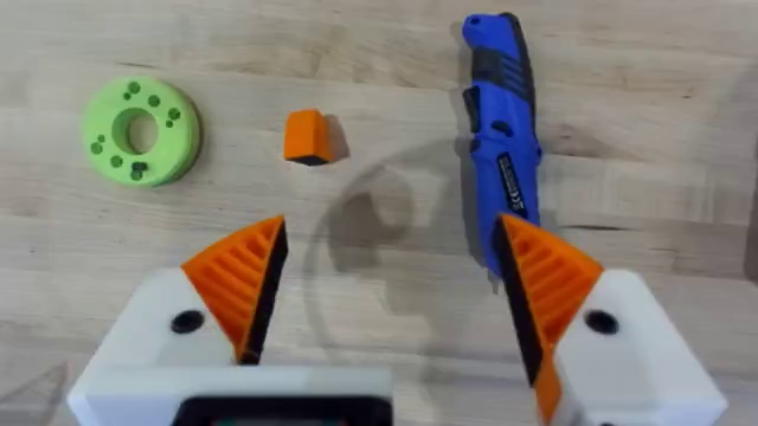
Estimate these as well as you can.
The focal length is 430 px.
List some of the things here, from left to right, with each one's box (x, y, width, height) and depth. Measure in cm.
- green ring: [83, 77, 117, 110]; 34.7 cm
- small orange block: [283, 109, 50, 57]; 28.4 cm

